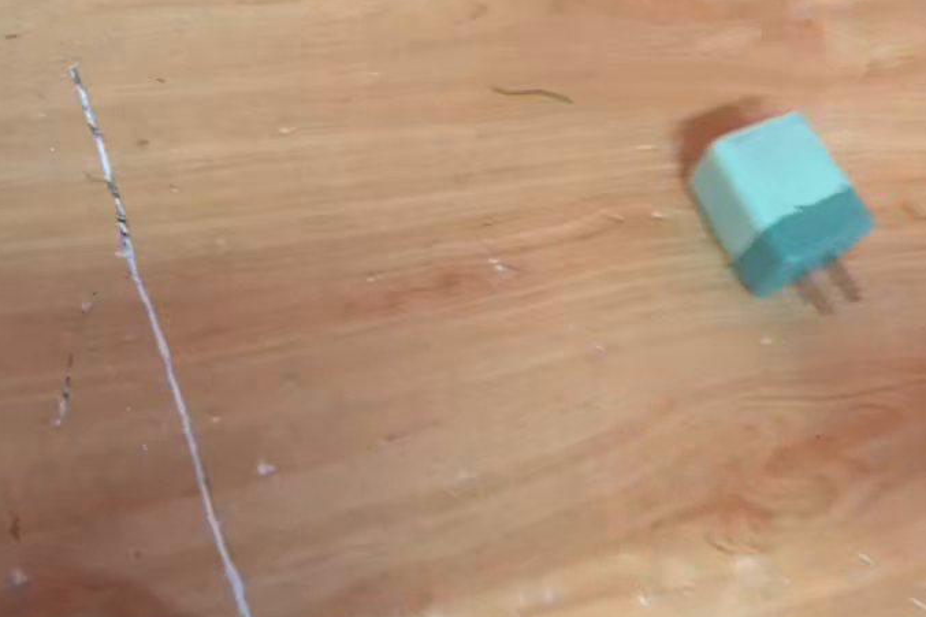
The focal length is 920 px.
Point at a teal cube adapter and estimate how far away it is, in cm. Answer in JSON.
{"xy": [777, 201], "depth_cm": 28.2}
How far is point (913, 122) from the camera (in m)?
0.354
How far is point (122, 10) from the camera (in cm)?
26.4
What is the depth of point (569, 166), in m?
0.293
